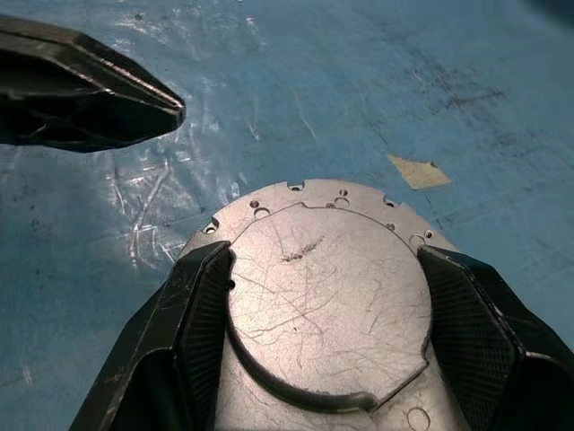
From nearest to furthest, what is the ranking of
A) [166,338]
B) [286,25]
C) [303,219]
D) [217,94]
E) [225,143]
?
[166,338], [303,219], [225,143], [217,94], [286,25]

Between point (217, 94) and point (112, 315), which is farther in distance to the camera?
point (217, 94)

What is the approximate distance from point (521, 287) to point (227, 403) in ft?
0.479

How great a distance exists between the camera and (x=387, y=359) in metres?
0.081

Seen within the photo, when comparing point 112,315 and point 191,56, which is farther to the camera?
point 191,56

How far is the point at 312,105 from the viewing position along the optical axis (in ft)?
0.706

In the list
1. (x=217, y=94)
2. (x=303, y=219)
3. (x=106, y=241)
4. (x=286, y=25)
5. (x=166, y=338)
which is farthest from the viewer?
(x=286, y=25)

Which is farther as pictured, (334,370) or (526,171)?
(526,171)

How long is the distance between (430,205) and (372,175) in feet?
0.109

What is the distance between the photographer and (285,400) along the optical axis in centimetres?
7.9

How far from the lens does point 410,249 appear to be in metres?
0.101

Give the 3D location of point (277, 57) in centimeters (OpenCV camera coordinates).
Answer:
(-0.3, -10.9, 24.0)

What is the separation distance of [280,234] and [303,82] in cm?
15.6

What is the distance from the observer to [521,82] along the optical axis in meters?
0.275

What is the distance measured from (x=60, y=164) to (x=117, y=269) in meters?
0.065

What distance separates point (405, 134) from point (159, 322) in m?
0.189

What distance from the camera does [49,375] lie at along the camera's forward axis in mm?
112

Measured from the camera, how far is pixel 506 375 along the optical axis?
0.207 ft

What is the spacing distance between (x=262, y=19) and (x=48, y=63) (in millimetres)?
227

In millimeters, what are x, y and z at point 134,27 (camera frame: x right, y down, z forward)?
(-100, -128, 236)

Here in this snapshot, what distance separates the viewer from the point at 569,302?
15.7 cm

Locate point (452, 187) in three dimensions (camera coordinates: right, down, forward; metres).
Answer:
(0.093, -0.016, 0.191)

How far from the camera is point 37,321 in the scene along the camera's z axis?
121mm
